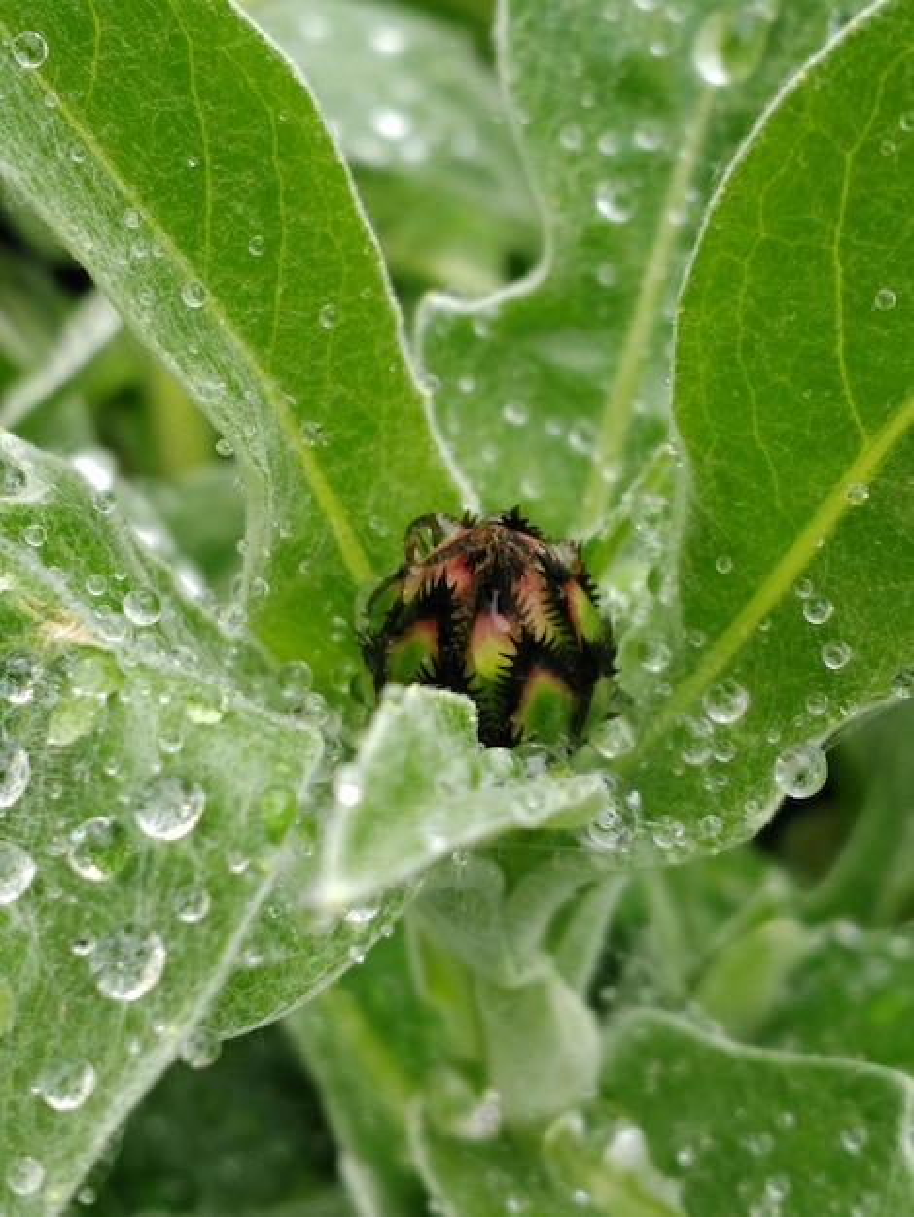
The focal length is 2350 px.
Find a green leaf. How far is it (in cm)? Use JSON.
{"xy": [432, 796], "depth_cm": 11.4}
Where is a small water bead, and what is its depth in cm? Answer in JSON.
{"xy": [127, 963], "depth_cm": 11.9}
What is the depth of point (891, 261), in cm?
12.7
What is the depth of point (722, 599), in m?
0.146
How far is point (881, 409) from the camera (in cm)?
13.3
